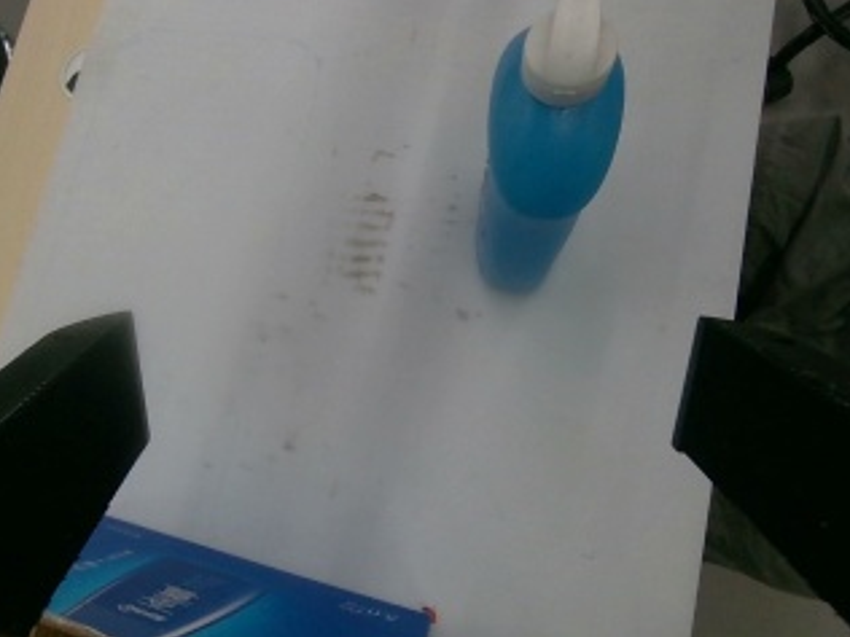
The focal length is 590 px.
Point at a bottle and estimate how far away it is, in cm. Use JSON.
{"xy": [558, 84], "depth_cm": 21.5}
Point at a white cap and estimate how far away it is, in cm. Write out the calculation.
Pixel: (568, 44)
Endpoints: (525, 51), (617, 51)
Size in the image = 617 − 525 = 92 px
Physical size ≈ 3.2 cm
Distance from the camera = focal length × physical size ÷ size in the image = 590 × 3.2 ÷ 92 = 20.5 cm
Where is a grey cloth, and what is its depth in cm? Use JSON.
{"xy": [829, 256], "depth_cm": 44.2}
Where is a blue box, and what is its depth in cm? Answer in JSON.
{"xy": [149, 587], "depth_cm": 28.8}
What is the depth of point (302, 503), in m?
0.38
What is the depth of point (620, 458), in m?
0.35
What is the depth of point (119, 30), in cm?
47.7
